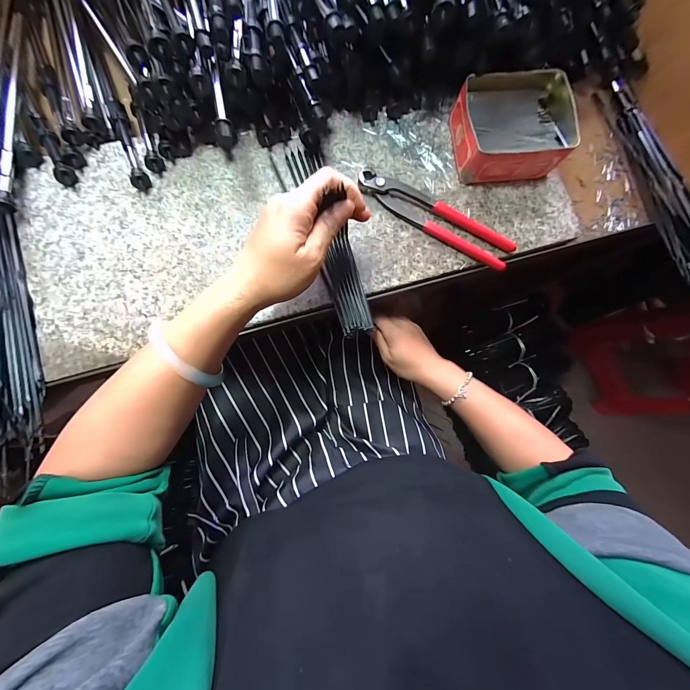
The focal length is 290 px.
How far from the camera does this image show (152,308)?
0.32 meters

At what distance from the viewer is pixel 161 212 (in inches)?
13.16

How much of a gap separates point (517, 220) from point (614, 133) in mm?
219

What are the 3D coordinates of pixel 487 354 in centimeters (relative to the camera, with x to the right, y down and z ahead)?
(44.2, 3.0, 90.6)

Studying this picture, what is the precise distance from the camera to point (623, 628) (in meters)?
0.17

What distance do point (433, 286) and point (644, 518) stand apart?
83.9 cm

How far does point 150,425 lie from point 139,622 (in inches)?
4.57

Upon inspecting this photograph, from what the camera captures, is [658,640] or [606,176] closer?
[658,640]

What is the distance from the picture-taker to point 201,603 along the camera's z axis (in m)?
0.21

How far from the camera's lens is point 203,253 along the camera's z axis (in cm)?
33.1

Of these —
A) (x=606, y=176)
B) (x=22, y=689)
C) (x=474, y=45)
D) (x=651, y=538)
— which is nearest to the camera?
(x=22, y=689)

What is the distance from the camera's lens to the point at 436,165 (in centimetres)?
35.7

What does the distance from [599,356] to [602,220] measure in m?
1.02

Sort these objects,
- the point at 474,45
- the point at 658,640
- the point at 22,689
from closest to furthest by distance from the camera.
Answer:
the point at 22,689, the point at 658,640, the point at 474,45

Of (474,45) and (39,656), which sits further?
(474,45)

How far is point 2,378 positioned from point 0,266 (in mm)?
121

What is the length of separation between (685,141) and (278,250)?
0.55 meters

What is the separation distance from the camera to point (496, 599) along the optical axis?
0.19 metres

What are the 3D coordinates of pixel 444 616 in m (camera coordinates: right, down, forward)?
(0.063, 0.172, 0.185)

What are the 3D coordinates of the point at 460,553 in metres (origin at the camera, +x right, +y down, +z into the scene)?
(0.088, 0.159, 0.221)

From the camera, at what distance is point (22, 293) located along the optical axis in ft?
1.03

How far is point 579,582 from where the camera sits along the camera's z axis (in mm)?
198

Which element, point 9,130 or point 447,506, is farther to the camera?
point 9,130
